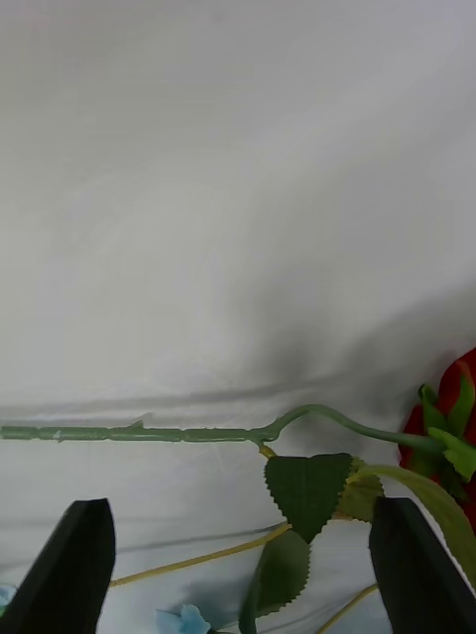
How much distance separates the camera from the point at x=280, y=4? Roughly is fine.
124 millimeters.

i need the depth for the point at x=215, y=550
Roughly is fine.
228 millimeters.

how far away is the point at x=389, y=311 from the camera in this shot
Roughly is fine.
172 millimeters.

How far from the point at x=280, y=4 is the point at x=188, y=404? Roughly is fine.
158 millimeters.

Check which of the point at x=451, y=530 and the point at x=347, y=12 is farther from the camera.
The point at x=451, y=530.

